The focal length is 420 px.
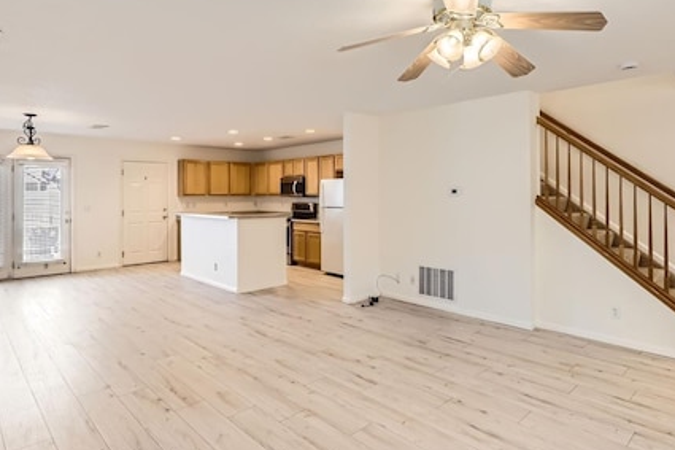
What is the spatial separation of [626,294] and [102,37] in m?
4.64

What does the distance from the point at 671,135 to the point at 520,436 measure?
12.3ft

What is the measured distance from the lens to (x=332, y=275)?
24.0 ft

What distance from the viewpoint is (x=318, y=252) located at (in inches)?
313

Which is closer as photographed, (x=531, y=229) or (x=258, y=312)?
(x=531, y=229)

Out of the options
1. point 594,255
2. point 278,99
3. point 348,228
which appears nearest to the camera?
point 594,255

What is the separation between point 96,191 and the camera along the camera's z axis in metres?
8.10

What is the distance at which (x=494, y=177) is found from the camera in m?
4.44

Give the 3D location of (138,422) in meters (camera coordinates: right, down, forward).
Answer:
(-1.20, 1.19, 2.86)

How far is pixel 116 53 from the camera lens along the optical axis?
3.15 metres

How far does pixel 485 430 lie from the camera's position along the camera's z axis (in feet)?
8.43

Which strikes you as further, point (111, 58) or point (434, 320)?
point (434, 320)

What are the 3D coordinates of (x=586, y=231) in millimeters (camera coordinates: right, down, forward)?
(2479, 58, 3994)

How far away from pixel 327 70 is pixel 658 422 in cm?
336

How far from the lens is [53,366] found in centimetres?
381

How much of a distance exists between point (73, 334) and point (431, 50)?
4.43 m

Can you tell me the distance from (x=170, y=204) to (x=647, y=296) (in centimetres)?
821

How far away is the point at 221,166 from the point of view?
933 cm

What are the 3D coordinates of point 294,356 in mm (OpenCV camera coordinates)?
(-345, 1117, 3827)

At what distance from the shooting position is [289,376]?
345cm

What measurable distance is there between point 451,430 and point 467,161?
2.97 metres

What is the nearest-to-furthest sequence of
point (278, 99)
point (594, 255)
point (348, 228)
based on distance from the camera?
1. point (594, 255)
2. point (278, 99)
3. point (348, 228)
